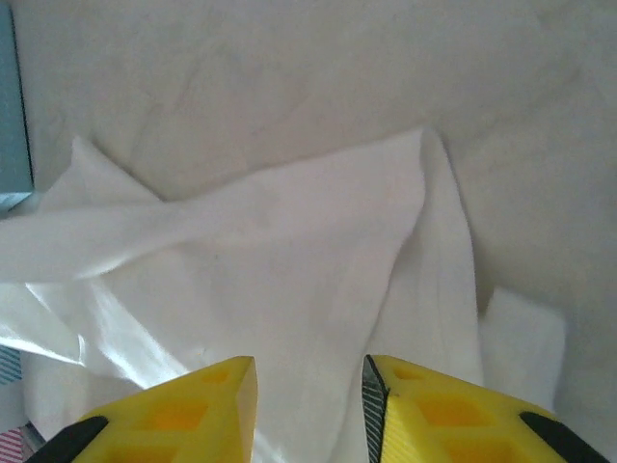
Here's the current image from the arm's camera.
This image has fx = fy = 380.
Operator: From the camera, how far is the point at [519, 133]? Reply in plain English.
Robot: Roughly 5.2 in.
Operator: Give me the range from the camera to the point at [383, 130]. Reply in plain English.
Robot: About 6.6 in from the camera.
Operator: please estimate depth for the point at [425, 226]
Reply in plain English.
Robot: 6.2 in, roughly.
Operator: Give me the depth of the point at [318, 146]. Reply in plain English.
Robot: Depth: 7.5 in.
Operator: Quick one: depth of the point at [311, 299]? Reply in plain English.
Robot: Close to 7.9 in.
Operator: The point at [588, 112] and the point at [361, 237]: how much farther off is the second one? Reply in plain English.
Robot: It's 2.3 in deeper.
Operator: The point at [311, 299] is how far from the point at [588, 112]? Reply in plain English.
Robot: Best guess: 5.5 in.
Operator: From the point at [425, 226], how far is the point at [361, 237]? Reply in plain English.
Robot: Roughly 1.3 in.
